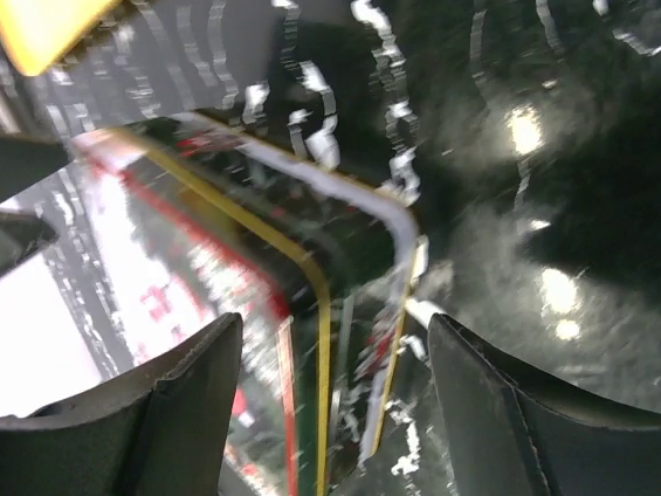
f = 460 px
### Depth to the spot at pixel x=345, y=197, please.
182 mm

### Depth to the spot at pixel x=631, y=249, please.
131 mm

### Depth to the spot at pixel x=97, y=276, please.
542 mm

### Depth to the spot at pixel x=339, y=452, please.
214 mm

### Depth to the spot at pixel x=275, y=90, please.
212 mm

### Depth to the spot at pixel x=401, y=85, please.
166 mm

